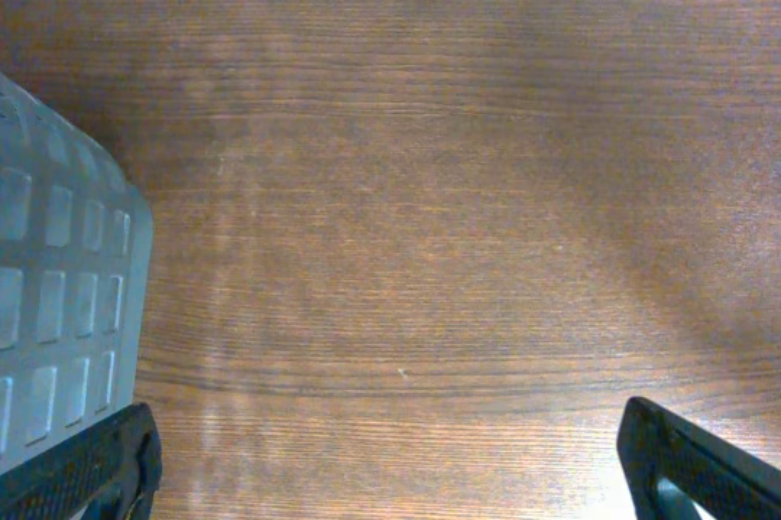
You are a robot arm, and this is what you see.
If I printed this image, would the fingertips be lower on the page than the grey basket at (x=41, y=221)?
Yes.
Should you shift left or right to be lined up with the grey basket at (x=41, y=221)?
Left.
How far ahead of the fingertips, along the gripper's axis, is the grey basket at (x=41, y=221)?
3.4in.
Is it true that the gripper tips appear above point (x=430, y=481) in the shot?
Yes.
